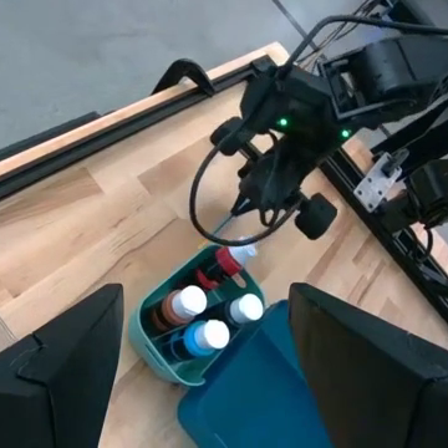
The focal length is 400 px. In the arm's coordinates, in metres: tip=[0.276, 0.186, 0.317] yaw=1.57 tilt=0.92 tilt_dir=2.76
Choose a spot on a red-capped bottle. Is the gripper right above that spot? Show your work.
Red-capped bottle: at (234, 259)
Going straight down, the gripper lands at: (28, 396)
Offset right in the image: about 0.191 m
Offset up in the image: about 0.146 m
Image right, in the arm's axes = (cos(yaw), sin(yaw)) = (cos(1.57), sin(1.57)) = (0.001, 1.000)
Image up, in the arm's axes = (-sin(yaw), cos(yaw)) = (-1.000, 0.001)
Move = offset right * image right + offset up * image up = 0.191 * (0.001, 1.000) + 0.146 * (-1.000, 0.001) = (-0.146, 0.191) m
New position = tip + move = (0.276, 0.186) + (-0.146, 0.191) = (0.130, 0.377) m
Distance to move = sqrt((-0.146)^2 + 0.191^2) = 0.240 m
Lined up (within 0.02 m)? 0.240 >= 0.02, so no
